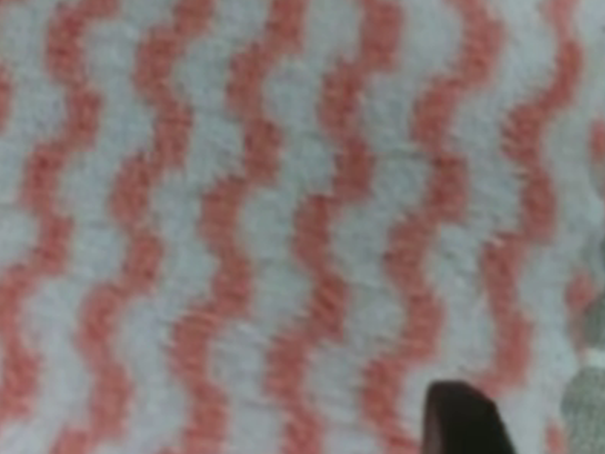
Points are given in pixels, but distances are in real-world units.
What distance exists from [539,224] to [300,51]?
55 millimetres

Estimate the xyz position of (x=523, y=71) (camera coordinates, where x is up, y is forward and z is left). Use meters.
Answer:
(0.029, 0.177, -0.040)

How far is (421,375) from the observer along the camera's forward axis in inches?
6.85

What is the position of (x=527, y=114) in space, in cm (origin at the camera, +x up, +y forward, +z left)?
(2.1, 17.7, -4.1)

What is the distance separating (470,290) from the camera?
0.175 metres

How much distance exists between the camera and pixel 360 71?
177 millimetres

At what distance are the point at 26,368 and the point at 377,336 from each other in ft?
0.218

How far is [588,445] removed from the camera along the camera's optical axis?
0.173 m

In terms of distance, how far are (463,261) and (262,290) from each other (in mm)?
37

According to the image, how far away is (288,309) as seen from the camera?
17.4 centimetres

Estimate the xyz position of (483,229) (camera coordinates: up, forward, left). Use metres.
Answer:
(0.000, 0.176, -0.033)

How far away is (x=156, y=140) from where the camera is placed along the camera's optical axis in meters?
0.176

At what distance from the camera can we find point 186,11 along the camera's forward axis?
0.582ft

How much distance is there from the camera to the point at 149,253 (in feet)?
0.573

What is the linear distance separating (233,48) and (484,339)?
72 millimetres

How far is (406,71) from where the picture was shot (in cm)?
17.7

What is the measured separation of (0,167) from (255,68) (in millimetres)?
52

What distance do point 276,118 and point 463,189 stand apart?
37mm
